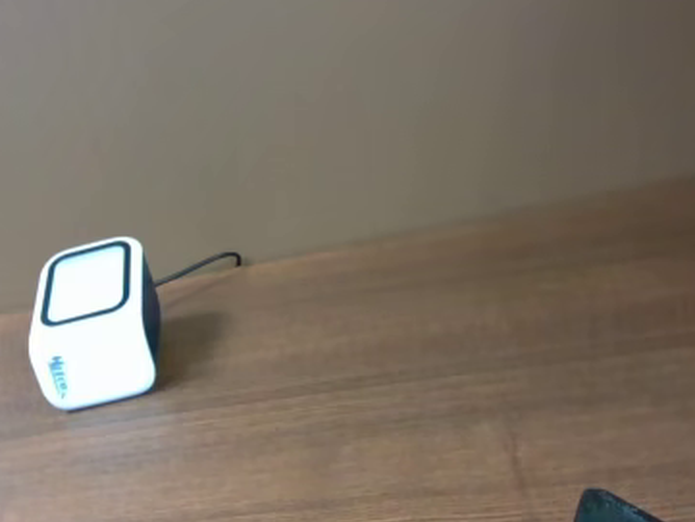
**Question:** What's the distance from my viewpoint to the surface at [355, 218]? Measure in cm.
**Answer:** 62.0

**Question:** How far is the surface at [686, 56] from me, looking through this camera? Measure in cm.
**Answer:** 57.1

**Question:** Is the surface at [399, 463] or the surface at [243, 324] the nearer one?
**Answer:** surface at [399, 463]

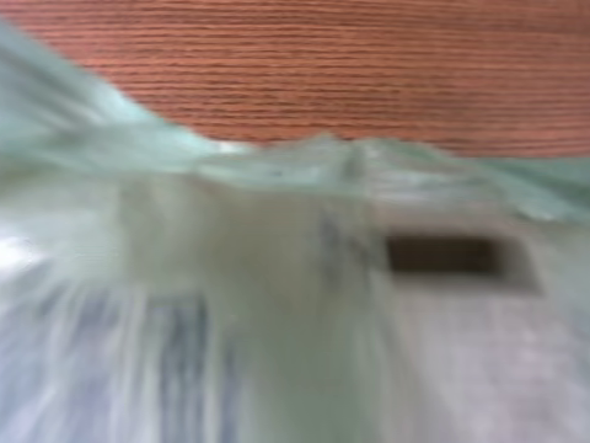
**Question:** What's the distance from my viewpoint to the surface at [452, 78]? Measure in cm.
**Answer:** 16.2

**Question:** How far is the surface at [432, 78] from me, looking through this camera? Measure in cm.
**Answer:** 16.1

**Question:** Is the surface at [564, 148] or the surface at [19, 187] the nearer one?
**Answer:** surface at [19, 187]

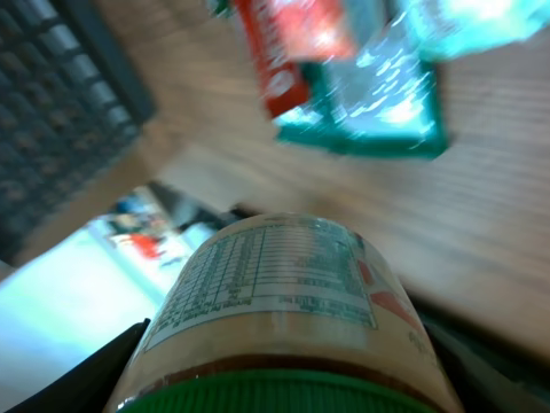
**Question:** What's the distance from my viewpoint to the surface at [15, 388]? Measure in cm.
**Answer:** 239.9

**Question:** How far is the surface at [477, 199] from me, looking through this camera? Measure in cm.
**Answer:** 21.8

**Question:** Is the surface at [269, 40] or the surface at [320, 114] the nearer one?
**Answer:** surface at [269, 40]

